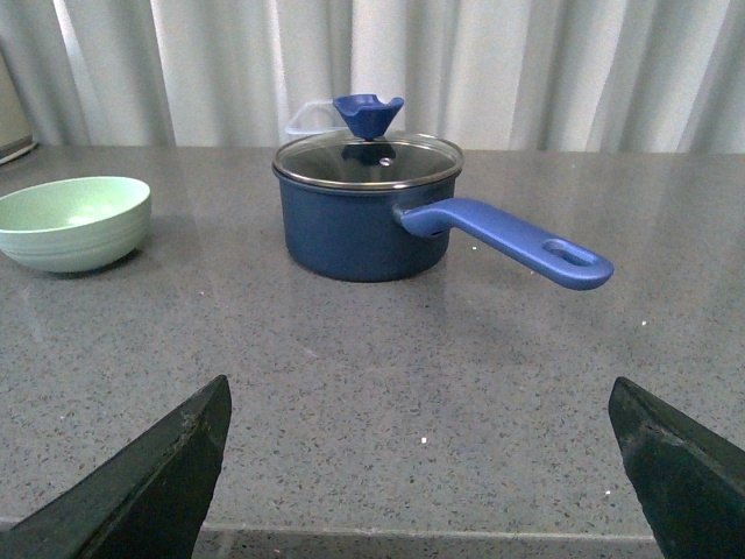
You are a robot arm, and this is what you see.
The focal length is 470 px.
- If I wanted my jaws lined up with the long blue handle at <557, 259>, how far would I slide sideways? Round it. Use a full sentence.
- To line the gripper up with the long blue handle at <557, 259>, it needs to move 3 in right.
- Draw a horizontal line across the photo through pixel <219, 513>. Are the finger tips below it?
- No.
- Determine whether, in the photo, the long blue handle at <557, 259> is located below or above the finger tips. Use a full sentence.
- The long blue handle at <557, 259> appears above the finger tips in the photo.
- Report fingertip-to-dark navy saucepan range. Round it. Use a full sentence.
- The Euclidean distance from the gripper fingertips to the dark navy saucepan is 11 in.
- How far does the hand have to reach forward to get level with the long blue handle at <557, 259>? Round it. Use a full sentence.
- Depth-wise, along the approach, the long blue handle at <557, 259> lies in front of the fingers by 5 in.
